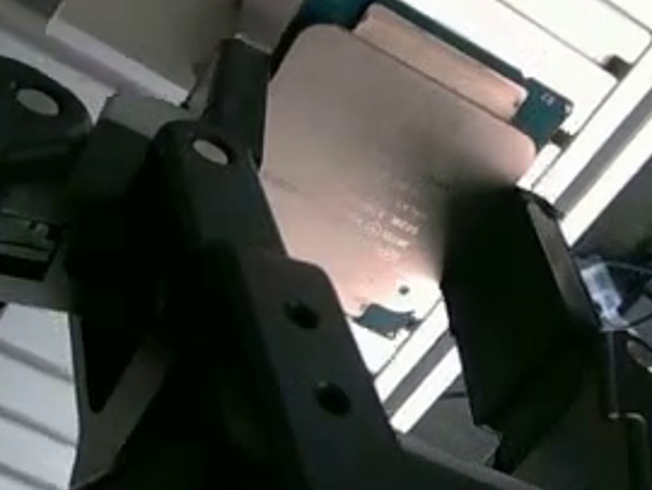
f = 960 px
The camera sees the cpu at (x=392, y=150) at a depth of 0.145 m.
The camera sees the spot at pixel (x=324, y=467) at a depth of 0.071 m.
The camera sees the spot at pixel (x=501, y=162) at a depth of 0.147 m.
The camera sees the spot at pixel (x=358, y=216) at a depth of 0.150 m.
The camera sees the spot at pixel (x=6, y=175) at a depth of 0.096 m.
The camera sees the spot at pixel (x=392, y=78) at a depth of 0.138 m.
